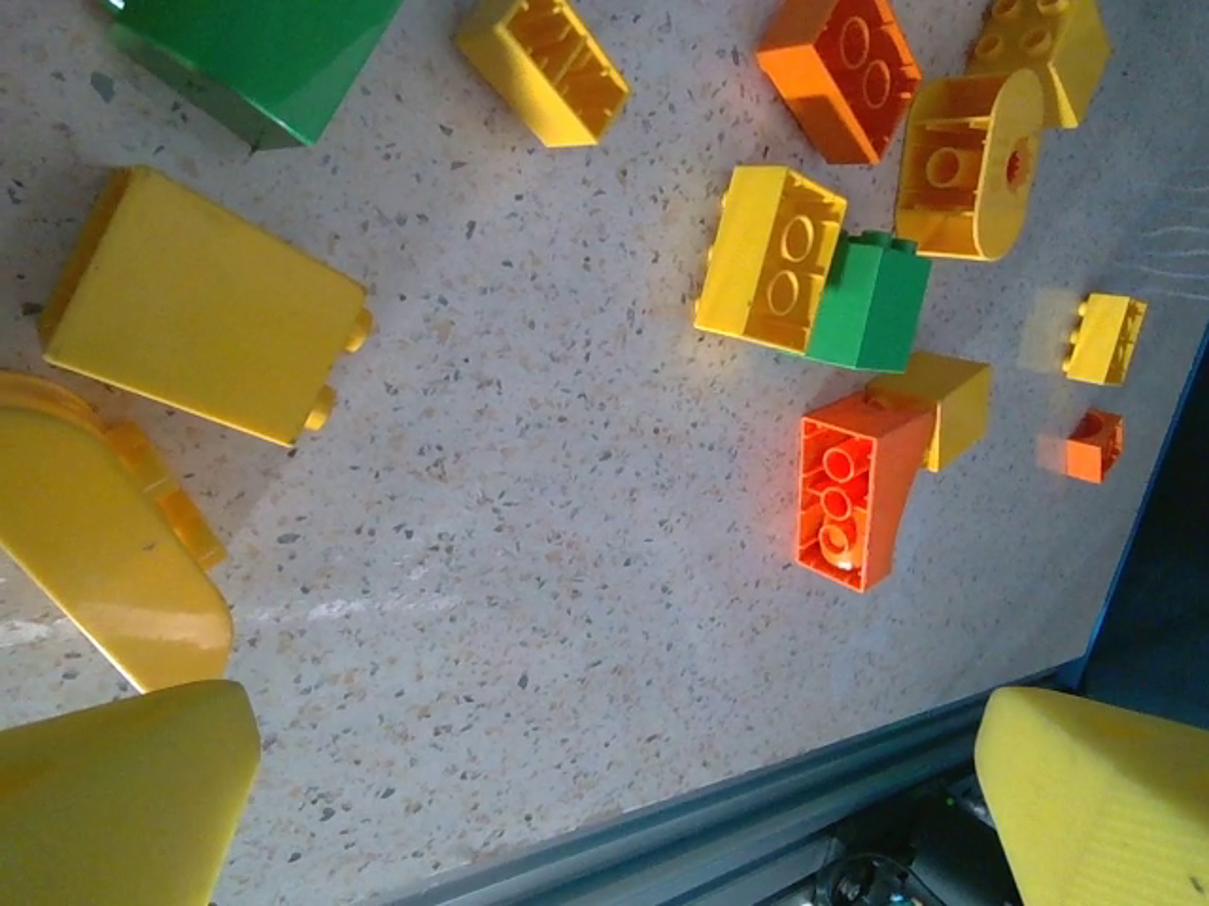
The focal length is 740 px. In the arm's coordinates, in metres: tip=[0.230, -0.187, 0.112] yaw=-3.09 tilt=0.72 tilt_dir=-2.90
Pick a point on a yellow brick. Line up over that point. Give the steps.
Yellow brick: at (779, 231)
Where the gripper would land: (324, 488)
Error right in the image: about 0.125 m
Error up in the image: about 0.052 m
Image right, in the arm's axes = (cos(yaw), sin(yaw)) = (cos(-3.09), sin(-3.09)) = (-0.999, -0.052)
Image up, in the arm's axes = (-sin(yaw), cos(yaw)) = (0.052, -0.999)
Move = error right * image right + error up * image up = 0.125 * (-0.999, -0.052) + 0.052 * (0.052, -0.999) = (-0.122, -0.058) m
Target = tip + move = (0.230, -0.187) + (-0.122, -0.058) = (0.108, -0.245) m
Length of the move = sqrt((-0.122)^2 + (-0.058)^2) = 0.135 m
Lined up already (within 0.02 m)? 0.135 >= 0.02, so no
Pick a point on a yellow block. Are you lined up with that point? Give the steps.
Yellow block: at (182, 306)
Where the gripper would land: (324, 488)
Error right in the image: about -0.028 m
Error up in the image: about 0.047 m
Image right, in the arm's axes = (cos(yaw), sin(yaw)) = (cos(-3.09), sin(-3.09)) = (-0.999, -0.052)
Image up, in the arm's axes = (-sin(yaw), cos(yaw)) = (0.052, -0.999)
Move = error right * image right + error up * image up = -0.028 * (-0.999, -0.052) + 0.047 * (0.052, -0.999) = (0.030, -0.045) m
Target = tip + move = (0.230, -0.187) + (0.030, -0.045) = (0.260, -0.232) m
Length of the move = sqrt(0.030^2 + (-0.045)^2) = 0.054 m
Lined up (within 0.02 m)? 0.054 >= 0.02, so no
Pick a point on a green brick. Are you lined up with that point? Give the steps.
Green brick: at (866, 319)
Where the gripper would land: (324, 488)
Error right in the image: about 0.157 m
Error up in the image: about 0.024 m
Image right, in the arm's axes = (cos(yaw), sin(yaw)) = (cos(-3.09), sin(-3.09)) = (-0.999, -0.052)
Image up, in the arm's axes = (-sin(yaw), cos(yaw)) = (0.052, -0.999)
Move = error right * image right + error up * image up = 0.157 * (-0.999, -0.052) + 0.024 * (0.052, -0.999) = (-0.156, -0.032) m
Target = tip + move = (0.230, -0.187) + (-0.156, -0.032) = (0.074, -0.219) m
Length of the move = sqrt((-0.156)^2 + (-0.032)^2) = 0.159 m
Lined up (within 0.02 m)? 0.159 >= 0.02, so no
